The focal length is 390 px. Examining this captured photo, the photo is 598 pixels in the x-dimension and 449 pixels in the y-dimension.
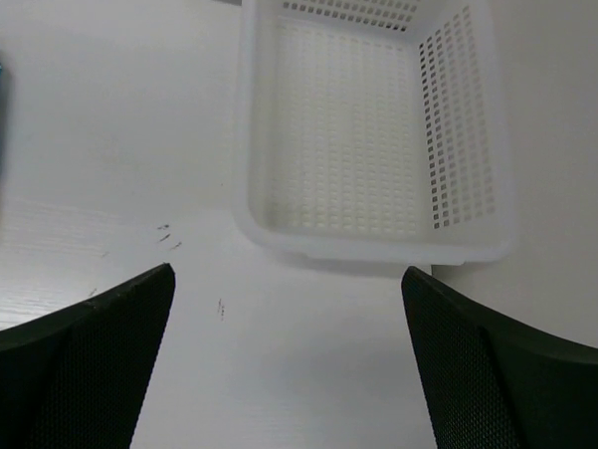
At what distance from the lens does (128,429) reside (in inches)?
4.43

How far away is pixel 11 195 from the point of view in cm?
36.0

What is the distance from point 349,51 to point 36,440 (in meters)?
0.498

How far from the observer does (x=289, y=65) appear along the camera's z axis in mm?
459

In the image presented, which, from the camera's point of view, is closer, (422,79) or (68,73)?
(68,73)

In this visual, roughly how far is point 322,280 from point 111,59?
32.4cm

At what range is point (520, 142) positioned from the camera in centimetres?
36.9

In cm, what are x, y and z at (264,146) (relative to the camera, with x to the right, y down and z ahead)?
(-3.8, -8.4, 42.6)

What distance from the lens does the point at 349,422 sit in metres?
0.379

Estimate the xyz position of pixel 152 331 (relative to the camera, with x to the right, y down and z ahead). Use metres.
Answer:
(-0.048, 0.035, 0.129)

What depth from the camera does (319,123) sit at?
1.477ft

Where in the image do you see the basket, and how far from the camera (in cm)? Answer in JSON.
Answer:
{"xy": [373, 247], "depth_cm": 31.8}

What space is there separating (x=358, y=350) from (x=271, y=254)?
13.3 centimetres

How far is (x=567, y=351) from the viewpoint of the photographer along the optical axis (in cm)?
6.9

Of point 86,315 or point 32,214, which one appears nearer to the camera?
point 86,315

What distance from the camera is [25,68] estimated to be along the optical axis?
15.36 inches

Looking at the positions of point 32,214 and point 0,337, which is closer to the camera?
point 0,337

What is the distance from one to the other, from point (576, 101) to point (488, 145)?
0.086m
